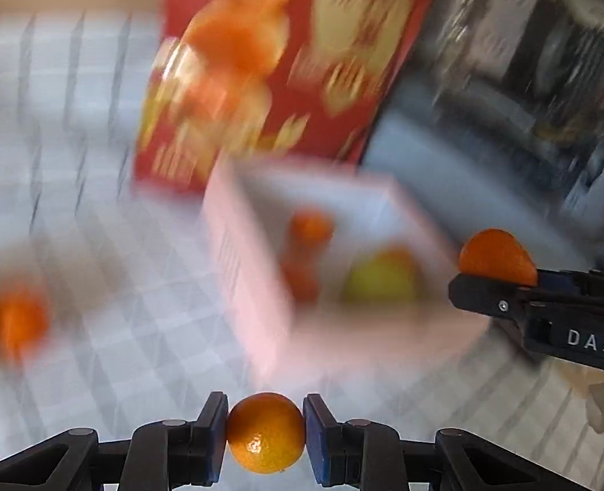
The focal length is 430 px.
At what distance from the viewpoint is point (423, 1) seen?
40.2cm

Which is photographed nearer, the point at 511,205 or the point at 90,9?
the point at 90,9

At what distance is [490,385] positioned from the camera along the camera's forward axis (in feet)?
1.17

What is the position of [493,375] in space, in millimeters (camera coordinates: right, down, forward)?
(188, 119, 369)

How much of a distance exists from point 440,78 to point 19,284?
0.51m

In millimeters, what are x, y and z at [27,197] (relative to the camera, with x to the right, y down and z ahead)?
(-233, -48, 312)

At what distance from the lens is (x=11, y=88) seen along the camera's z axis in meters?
0.31

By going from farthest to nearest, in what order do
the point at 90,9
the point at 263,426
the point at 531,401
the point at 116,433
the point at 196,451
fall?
1. the point at 531,401
2. the point at 90,9
3. the point at 116,433
4. the point at 263,426
5. the point at 196,451

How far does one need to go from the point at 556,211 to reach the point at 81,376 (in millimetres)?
541

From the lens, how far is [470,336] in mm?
330

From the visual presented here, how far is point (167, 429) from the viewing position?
3.54 inches

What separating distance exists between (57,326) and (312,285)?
19.0cm

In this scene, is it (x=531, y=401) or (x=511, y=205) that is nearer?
(x=531, y=401)

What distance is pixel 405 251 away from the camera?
40.9 cm

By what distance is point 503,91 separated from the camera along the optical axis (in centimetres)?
42.0

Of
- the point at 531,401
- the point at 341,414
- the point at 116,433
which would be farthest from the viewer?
the point at 531,401

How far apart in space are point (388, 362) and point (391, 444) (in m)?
0.23

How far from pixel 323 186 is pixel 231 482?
29.7cm

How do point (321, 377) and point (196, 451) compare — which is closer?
point (196, 451)

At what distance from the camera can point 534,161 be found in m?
0.45

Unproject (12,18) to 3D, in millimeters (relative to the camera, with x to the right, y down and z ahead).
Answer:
(-244, -213, 274)

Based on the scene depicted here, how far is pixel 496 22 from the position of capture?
1.245 feet

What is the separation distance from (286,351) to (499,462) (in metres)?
0.18
